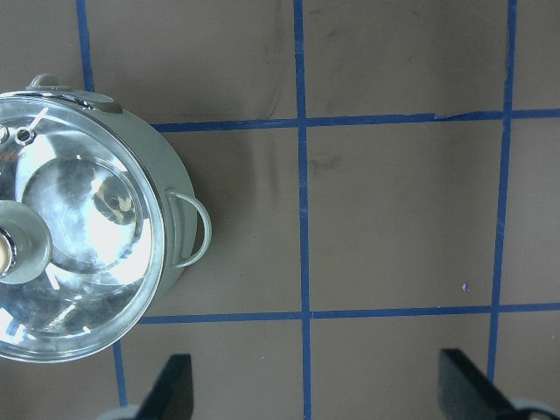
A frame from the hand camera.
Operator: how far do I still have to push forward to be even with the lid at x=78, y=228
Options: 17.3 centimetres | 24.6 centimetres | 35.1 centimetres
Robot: 24.6 centimetres
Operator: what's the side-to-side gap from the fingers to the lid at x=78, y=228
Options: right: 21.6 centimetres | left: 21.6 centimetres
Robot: left: 21.6 centimetres
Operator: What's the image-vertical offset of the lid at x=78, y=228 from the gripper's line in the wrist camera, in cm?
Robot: up: 1.7 centimetres
